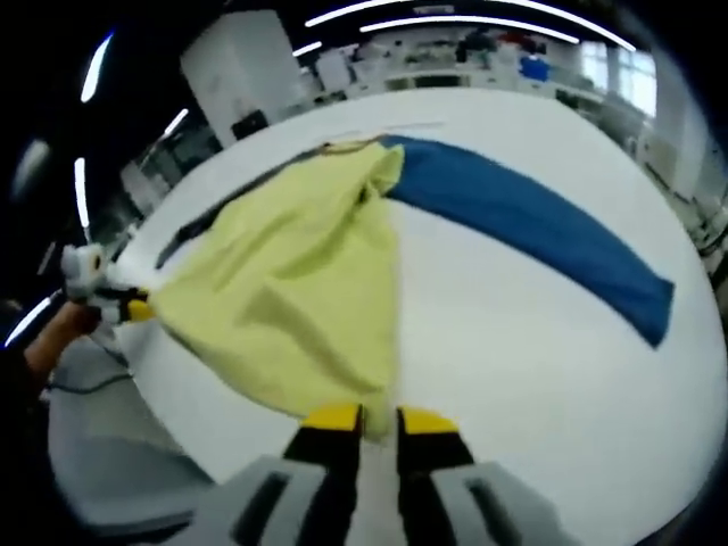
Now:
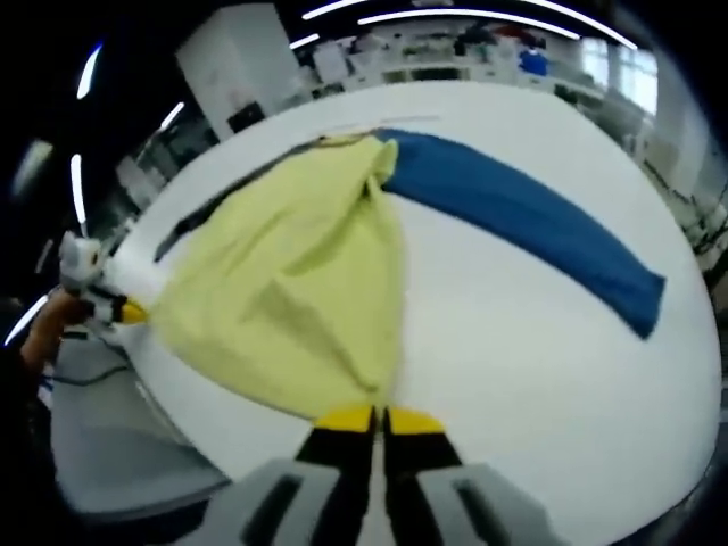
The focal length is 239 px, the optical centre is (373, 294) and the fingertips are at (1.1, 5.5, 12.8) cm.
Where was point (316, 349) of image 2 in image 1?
[312, 352]
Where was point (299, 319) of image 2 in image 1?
[294, 322]
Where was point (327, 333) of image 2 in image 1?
[321, 337]
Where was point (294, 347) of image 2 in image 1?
[290, 350]
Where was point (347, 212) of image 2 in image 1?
[344, 218]
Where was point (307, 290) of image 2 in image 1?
[301, 294]
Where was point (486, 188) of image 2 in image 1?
[494, 194]
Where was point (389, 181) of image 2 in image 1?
[394, 187]
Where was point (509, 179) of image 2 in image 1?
[517, 185]
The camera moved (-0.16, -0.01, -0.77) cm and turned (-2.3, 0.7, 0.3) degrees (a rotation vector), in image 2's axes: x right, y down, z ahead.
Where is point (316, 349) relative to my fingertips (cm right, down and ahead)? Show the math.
Same point in image 1: (312, 352)
Lens distortion: small
Corrected for the turn = (312, 352) rotated by (2.3, -0.7, -0.3) degrees = (310, 342)
Shift in y = 342 - 349 = -7 px, too small to triangulate
Depth ~ 14.4 cm
Right of the camera ~ -3.6 cm
Down from the camera ~ 3.4 cm
Offset = (right, down, depth) - fingertips = (-3.6, 3.4, 14.4) - (1.1, 5.5, 12.8) = (-4.7, -2.1, 1.6) cm
Between the fingers? no
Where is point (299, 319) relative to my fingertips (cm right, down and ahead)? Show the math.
Same point in image 1: (294, 322)
Lens distortion: small
Corrected for the turn = (294, 322) rotated by (2.3, -0.7, -0.3) degrees = (291, 313)
Shift in x = 291 - 299 = -8 px, too small to triangulate
Depth ~ 15.9 cm
Right of the camera ~ -5.1 cm
Down from the camera ~ 1.7 cm
Offset = (right, down, depth) - fingertips = (-5.1, 1.7, 15.9) - (1.1, 5.5, 12.8) = (-6.2, -3.8, 3.1) cm
Between the fingers? no
